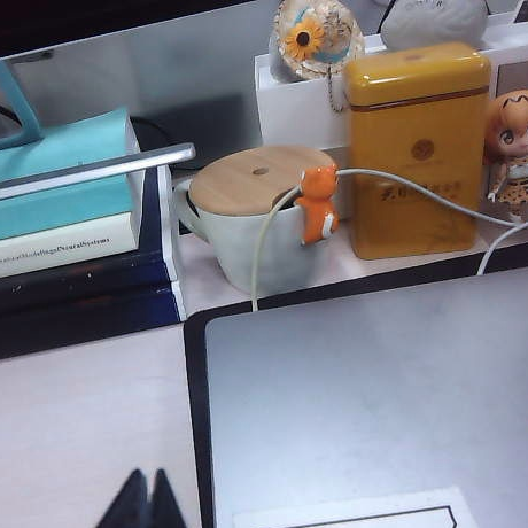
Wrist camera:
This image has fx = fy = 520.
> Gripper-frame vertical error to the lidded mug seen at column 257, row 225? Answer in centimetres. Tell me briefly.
Shift 6.7 cm down.
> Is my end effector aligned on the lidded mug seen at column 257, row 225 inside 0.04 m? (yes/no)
no
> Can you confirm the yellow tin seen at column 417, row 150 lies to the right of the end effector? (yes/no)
yes
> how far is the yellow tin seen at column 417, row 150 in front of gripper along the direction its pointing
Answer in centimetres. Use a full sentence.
Depth-wise, along the approach, the yellow tin seen at column 417, row 150 lies in front of the fingers by 28.1 cm.
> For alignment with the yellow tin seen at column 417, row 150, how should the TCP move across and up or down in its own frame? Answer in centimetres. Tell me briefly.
Go 14.6 cm to the right and 3.1 cm down.
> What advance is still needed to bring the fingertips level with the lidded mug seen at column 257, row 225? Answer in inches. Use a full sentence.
Only counting the approach direction, the lidded mug seen at column 257, row 225 is forward of the fingertip plane by 9.5 in.
